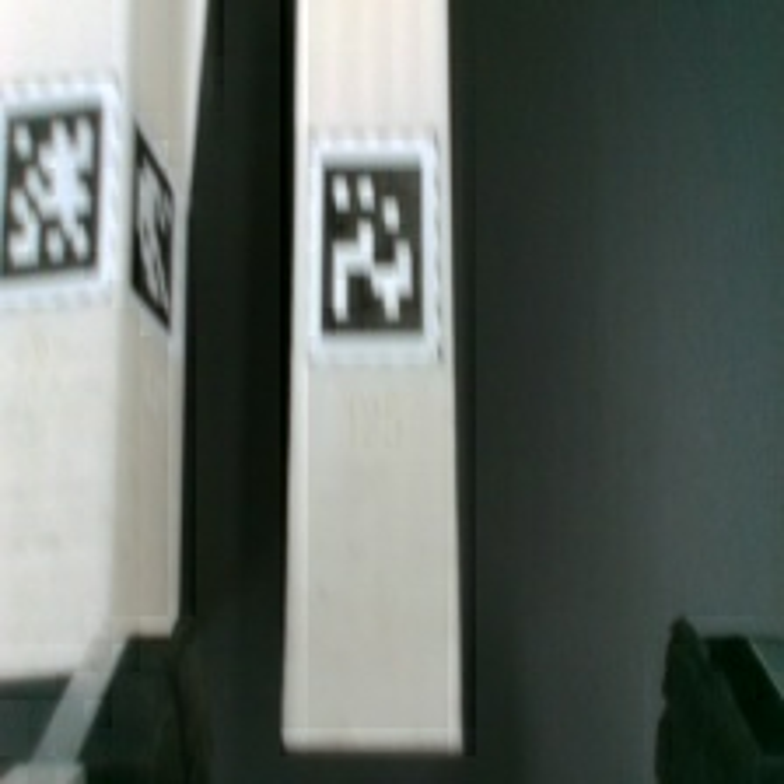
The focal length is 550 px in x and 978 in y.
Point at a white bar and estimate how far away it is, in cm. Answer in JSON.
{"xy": [372, 614], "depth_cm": 9.5}
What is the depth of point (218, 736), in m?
0.122
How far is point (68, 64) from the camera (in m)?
0.109
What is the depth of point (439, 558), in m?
0.096
